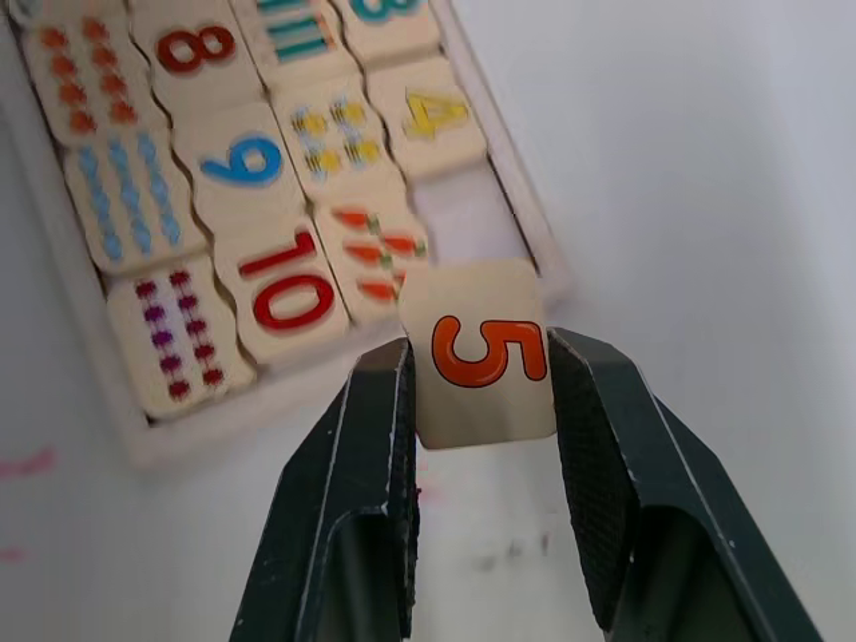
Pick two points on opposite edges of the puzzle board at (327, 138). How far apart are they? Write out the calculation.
Real size ≈ 12.9 cm
Endpoints: (50, 244), (481, 80)
Apparent size = sqrt((481 - 50)^2 + (244 - 80)^2) = 461 px
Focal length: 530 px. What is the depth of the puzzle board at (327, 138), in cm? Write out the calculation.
Distance from the camera = focal length * real size / apparent size = 530 * 12.9 / 461 = 14.8 cm
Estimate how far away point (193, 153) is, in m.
0.140
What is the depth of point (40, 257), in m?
0.135
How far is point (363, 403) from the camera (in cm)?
7.7
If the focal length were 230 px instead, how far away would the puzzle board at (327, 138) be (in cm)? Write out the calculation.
Distance from the camera = focal length * real size / apparent size = 230 * 12.9 / 461 = 6.4 cm
